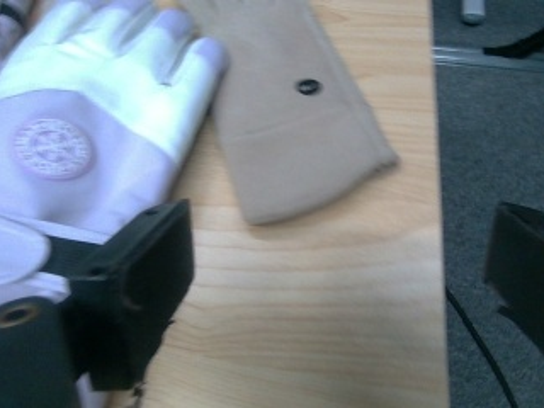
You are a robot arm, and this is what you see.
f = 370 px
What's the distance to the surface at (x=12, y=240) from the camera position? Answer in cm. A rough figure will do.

15 centimetres

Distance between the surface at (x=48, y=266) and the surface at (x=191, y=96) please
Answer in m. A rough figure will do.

0.11 metres

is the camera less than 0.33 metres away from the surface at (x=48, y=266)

yep

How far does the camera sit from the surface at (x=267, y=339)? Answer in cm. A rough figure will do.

15 centimetres

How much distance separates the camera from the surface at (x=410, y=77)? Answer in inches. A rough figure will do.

9 inches

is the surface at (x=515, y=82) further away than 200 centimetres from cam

nope

